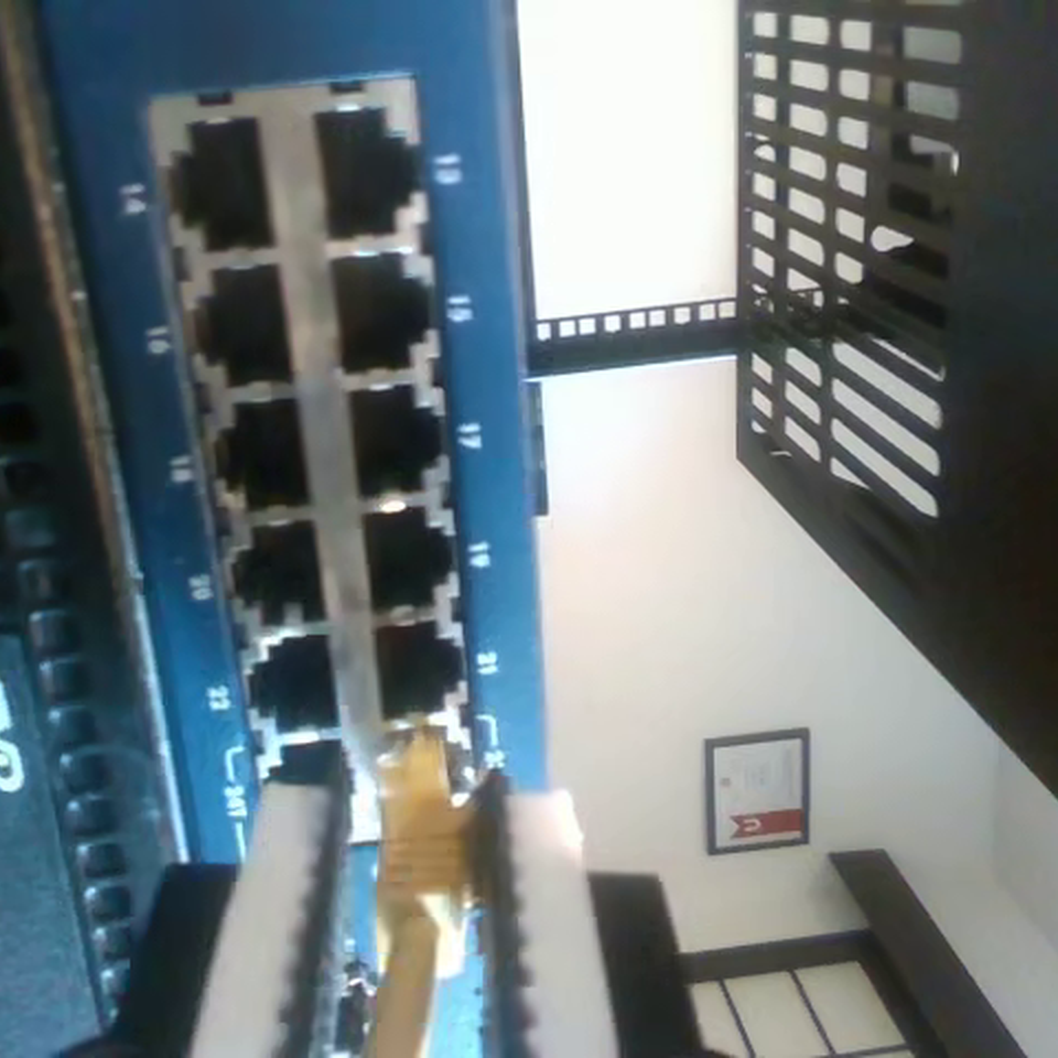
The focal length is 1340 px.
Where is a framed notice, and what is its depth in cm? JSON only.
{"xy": [757, 772], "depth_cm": 398.4}
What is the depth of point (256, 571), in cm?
15.1
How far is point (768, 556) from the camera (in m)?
3.43
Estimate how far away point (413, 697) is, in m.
0.16
